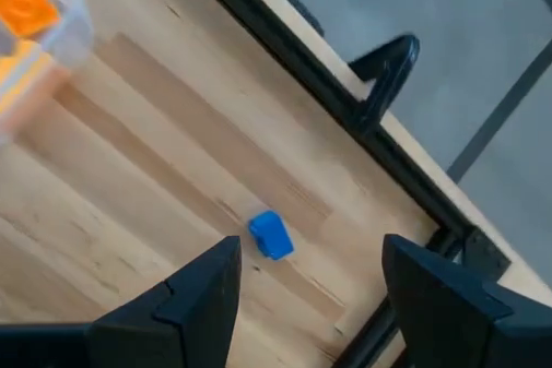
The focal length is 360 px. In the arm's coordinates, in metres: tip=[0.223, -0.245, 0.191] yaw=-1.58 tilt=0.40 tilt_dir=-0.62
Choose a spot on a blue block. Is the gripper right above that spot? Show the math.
Blue block: at (270, 234)
Going straight down, the gripper lands at: (237, 201)
Gap right in the picture ≈ 0.022 m
Gap up in the picture ≈ -0.024 m
Picture right, in the arm's axes = (cos(yaw), sin(yaw)) = (cos(-1.58), sin(-1.58)) = (-0.009, -1.000)
Picture up, in the arm's axes = (-sin(yaw), cos(yaw)) = (1.000, -0.009)
Move = gap right × picture right + gap up × picture up = 0.022 × (-0.009, -1.000) + (-0.024) × (1.000, -0.009) = (-0.024, -0.022) m
New position = tip + move = (0.223, -0.245) + (-0.024, -0.022) = (0.199, -0.267) m
Length of the move = √((-0.024)² + (-0.022)²) = 0.033 m
Lined up (within 0.02 m)? 0.033 ≥ 0.02, so no
